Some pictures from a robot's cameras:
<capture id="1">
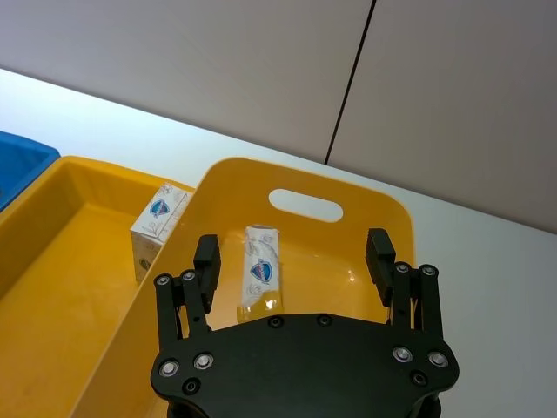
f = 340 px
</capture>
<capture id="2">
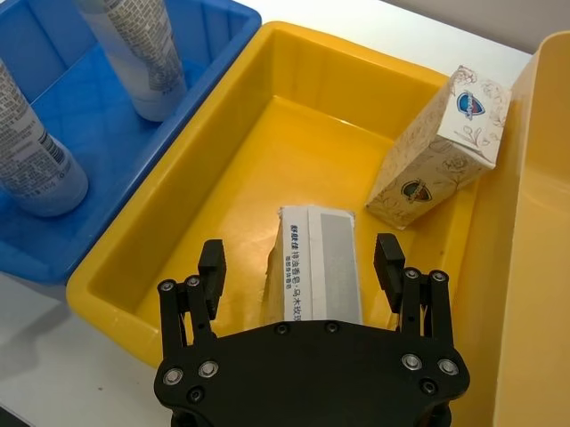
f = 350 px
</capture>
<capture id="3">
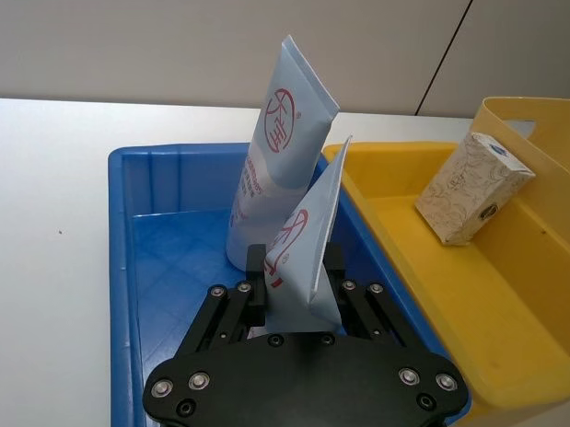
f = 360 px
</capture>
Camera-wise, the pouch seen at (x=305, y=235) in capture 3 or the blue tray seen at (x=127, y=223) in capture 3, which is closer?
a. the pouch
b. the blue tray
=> a
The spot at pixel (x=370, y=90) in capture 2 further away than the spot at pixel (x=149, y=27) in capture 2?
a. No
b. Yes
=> b
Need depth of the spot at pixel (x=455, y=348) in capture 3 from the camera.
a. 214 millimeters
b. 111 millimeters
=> a
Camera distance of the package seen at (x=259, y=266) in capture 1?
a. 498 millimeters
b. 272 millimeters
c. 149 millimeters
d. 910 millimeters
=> b
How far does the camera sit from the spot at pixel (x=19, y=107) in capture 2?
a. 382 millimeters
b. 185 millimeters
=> b
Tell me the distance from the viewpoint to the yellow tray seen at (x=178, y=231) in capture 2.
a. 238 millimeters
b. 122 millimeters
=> a
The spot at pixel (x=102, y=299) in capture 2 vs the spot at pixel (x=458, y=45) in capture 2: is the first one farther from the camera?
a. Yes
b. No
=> b
